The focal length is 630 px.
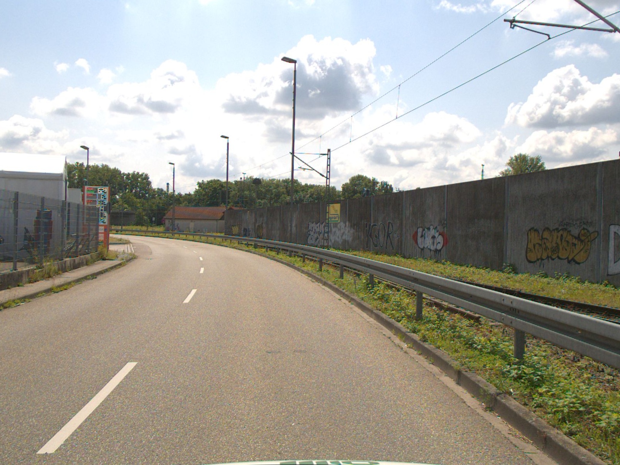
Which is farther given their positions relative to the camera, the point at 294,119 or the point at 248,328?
the point at 294,119

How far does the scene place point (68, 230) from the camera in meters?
21.2

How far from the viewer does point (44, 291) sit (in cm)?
1464

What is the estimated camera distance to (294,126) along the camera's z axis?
33.5 m

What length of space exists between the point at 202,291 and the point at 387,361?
8150 millimetres

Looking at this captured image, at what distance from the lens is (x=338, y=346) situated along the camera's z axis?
7.89 m

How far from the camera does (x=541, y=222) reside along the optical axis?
24880 millimetres

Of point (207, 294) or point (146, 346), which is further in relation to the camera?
point (207, 294)

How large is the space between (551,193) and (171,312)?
1792cm

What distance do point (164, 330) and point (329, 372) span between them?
3.35m

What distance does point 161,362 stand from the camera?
276 inches

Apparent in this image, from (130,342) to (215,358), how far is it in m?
1.61

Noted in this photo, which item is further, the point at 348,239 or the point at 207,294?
the point at 348,239

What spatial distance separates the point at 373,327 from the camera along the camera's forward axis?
31.0 ft

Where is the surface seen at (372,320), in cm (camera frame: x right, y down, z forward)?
(101, 136, 1023)

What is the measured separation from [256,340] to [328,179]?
40.7 m

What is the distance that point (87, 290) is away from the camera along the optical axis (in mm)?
14941

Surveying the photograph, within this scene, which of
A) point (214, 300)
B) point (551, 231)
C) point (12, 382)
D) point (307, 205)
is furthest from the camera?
point (307, 205)

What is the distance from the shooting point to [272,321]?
9981mm

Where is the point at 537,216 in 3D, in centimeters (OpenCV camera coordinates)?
(913, -63, 2532)

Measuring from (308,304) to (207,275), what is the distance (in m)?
8.03

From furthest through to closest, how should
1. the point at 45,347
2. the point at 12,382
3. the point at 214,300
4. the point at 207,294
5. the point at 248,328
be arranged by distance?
1. the point at 207,294
2. the point at 214,300
3. the point at 248,328
4. the point at 45,347
5. the point at 12,382

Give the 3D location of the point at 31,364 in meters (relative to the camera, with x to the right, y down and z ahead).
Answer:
(-3.05, 1.37, 6.80)
